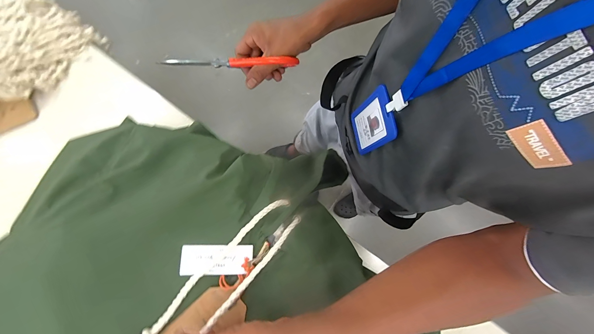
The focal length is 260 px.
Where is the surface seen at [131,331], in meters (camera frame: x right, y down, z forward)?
(-0.179, 0.179, 0.278)

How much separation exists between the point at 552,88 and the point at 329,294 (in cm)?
25.7

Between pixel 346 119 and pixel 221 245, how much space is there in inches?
10.68

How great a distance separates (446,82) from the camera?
21.5 centimetres

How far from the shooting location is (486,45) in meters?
0.175

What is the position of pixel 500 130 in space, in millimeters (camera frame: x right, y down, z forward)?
(144, -26, 182)

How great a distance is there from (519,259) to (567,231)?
0.069m

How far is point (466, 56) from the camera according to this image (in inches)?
7.55

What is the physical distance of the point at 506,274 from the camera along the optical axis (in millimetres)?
245

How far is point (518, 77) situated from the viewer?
0.525ft

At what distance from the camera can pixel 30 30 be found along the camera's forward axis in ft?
1.903

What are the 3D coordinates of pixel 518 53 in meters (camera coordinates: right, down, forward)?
(0.135, -0.069, 0.157)

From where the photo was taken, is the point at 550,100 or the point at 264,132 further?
the point at 264,132

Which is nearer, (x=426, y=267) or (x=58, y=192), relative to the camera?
(x=426, y=267)

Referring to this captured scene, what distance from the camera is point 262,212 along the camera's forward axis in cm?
32.4

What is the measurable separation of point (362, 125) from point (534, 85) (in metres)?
0.234

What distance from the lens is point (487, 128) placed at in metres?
0.190

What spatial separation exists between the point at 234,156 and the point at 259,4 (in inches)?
74.71

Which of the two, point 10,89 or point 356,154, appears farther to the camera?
point 10,89

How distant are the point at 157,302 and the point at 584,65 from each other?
1.307 feet

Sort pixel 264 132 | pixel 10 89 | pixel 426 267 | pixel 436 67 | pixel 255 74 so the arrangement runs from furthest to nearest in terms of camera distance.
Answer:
pixel 264 132 → pixel 10 89 → pixel 255 74 → pixel 426 267 → pixel 436 67

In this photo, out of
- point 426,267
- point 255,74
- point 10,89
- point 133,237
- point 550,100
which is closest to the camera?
point 550,100

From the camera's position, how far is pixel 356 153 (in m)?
0.412
